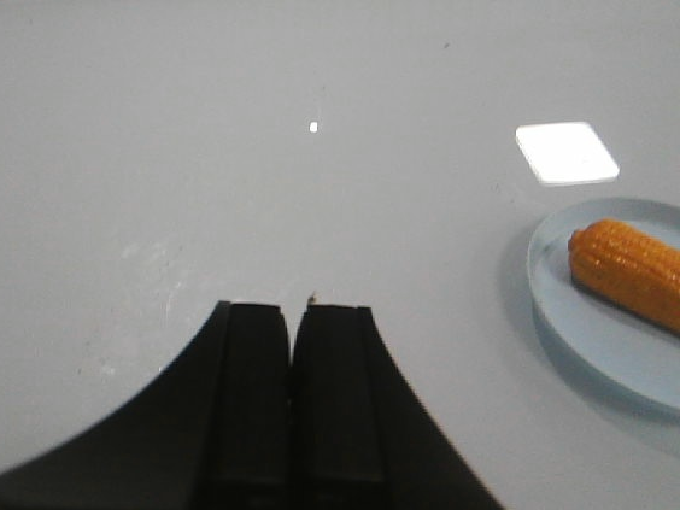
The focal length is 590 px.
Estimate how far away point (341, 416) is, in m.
0.08
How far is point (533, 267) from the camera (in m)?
0.45
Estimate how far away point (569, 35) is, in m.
0.71
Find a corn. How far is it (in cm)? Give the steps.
Position in the image: (620, 262)
Edge pixels: (616, 302), (649, 236)
Size in pixels = √((649 - 616)² + (302 - 236)²) = 74 px
Real size ≈ 5.1 cm
Distance = focal length × real size / size in pixels = 590 × 5.1 / 74 = 40.7 cm
